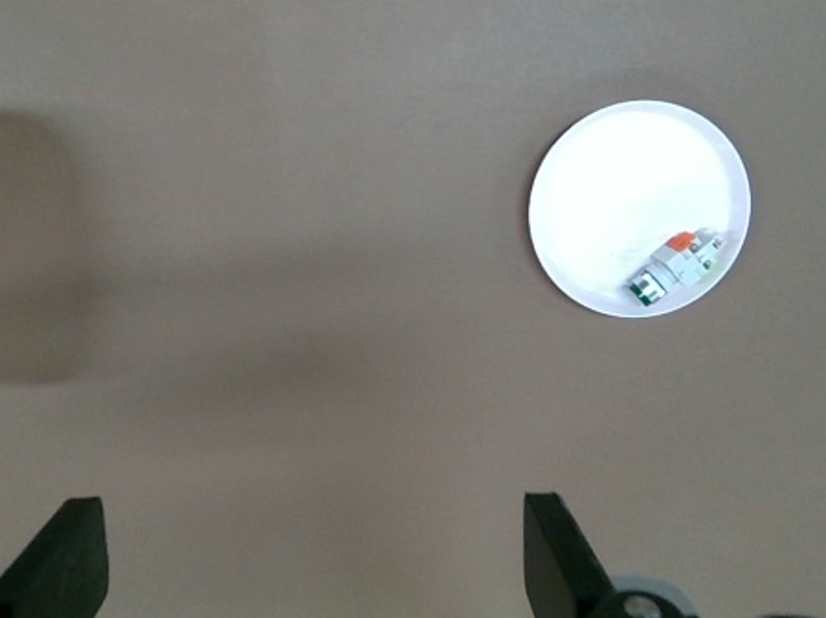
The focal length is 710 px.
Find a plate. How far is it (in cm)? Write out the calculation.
Pixel: (641, 173)
Edge pixels: (529, 209), (749, 209)
Size in the image = 749 - 529 = 220 px
Real size ≈ 18.4 cm
Depth = focal length * real size / size in the image = 710 * 18.4 / 220 = 59.4 cm
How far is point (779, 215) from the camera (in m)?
0.608
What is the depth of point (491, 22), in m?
0.596
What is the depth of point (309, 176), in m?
0.626
